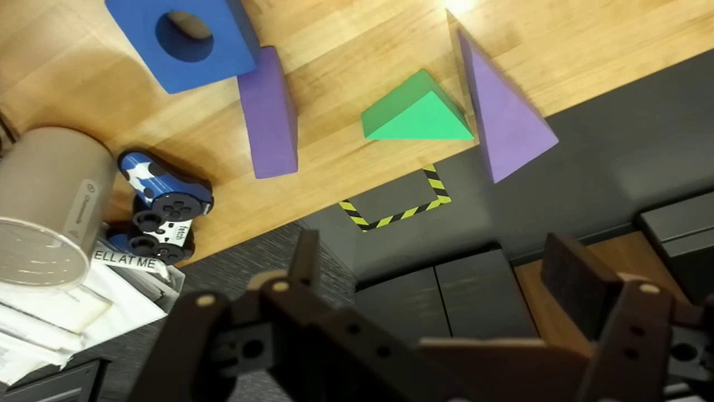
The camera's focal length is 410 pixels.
Seen from the camera, the green triangle at pixel (418, 114) lies at a depth of 358 mm.
From the camera's viewpoint, the farther of the game controller at pixel (168, 196) and the blue block at pixel (195, 39) is the game controller.
Between the surface at (196, 202) and the surface at (518, 336), the one closer to the camera is the surface at (196, 202).
The image puts the surface at (213, 209) at a depth of 471 mm.
Measured from the camera, the closer of the surface at (162, 214) and the surface at (488, 285) is the surface at (162, 214).
